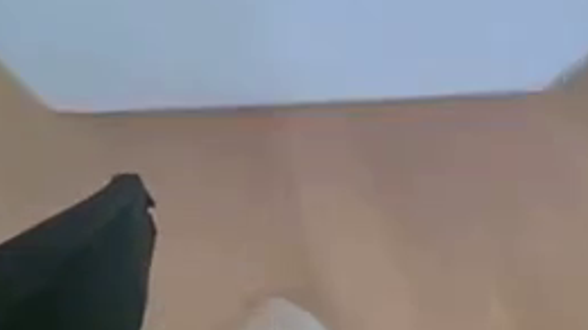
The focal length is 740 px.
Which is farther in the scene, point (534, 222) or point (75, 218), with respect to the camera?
point (534, 222)

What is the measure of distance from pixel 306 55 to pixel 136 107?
11.8 centimetres

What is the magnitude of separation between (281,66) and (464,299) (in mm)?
167

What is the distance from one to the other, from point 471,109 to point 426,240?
9.1cm

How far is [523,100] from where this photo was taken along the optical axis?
18.22 inches

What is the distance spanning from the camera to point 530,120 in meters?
0.458

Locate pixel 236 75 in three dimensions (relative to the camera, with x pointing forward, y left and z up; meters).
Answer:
(0.398, 0.031, 0.049)

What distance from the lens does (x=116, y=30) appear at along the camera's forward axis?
0.331 m

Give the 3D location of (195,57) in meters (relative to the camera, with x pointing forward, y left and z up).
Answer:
(0.370, 0.050, 0.055)

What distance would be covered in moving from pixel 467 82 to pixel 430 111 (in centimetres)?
3.8

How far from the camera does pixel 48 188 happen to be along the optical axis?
42.7 cm

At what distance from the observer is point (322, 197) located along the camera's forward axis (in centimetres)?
43.4

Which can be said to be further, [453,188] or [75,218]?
[453,188]

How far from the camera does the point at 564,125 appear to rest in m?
0.458

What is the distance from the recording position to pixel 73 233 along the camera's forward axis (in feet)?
0.285

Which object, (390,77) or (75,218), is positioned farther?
(390,77)

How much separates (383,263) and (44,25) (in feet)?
0.735

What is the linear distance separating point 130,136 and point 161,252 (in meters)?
0.073

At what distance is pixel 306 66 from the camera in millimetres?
389

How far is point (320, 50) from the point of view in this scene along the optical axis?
0.369 meters

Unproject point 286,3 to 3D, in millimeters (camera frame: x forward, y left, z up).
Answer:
(316, 3, 71)
